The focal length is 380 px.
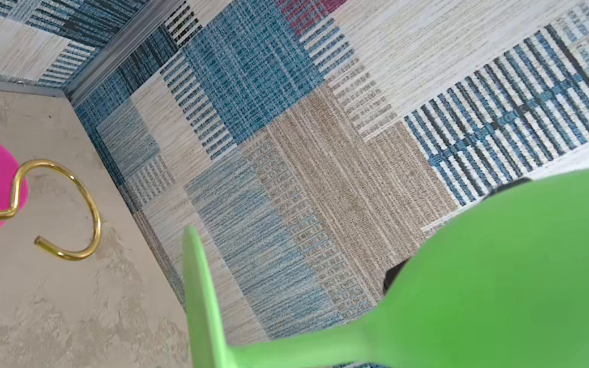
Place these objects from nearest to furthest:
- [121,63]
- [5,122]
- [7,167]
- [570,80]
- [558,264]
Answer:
[558,264] → [7,167] → [5,122] → [570,80] → [121,63]

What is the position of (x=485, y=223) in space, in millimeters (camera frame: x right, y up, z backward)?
(46, -9, -112)

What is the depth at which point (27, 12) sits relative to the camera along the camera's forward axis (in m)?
0.508

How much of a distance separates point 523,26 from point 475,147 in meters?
0.169

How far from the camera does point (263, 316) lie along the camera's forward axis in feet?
2.504

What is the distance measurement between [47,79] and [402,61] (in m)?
0.656

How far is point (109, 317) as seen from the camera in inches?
20.78

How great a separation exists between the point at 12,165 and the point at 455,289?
1.174 feet

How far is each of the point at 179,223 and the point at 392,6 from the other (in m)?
0.532

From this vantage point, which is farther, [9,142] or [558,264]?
[9,142]

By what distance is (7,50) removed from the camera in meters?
0.538

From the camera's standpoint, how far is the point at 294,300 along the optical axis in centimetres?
74.8

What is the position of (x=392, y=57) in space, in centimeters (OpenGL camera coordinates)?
(14.7, 19.2, -67.1)

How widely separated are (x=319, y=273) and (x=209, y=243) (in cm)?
22.1

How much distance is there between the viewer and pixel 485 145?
2.196 feet

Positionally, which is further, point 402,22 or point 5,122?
point 402,22

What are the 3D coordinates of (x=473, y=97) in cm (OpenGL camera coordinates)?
(25.9, 12.4, -66.2)

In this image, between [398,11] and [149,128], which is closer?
[398,11]

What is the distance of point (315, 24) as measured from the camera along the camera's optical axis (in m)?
0.682

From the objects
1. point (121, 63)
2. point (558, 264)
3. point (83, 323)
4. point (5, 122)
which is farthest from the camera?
point (121, 63)

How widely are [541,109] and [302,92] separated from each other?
34.2 centimetres

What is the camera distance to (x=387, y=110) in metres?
0.682

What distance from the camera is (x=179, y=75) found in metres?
0.729
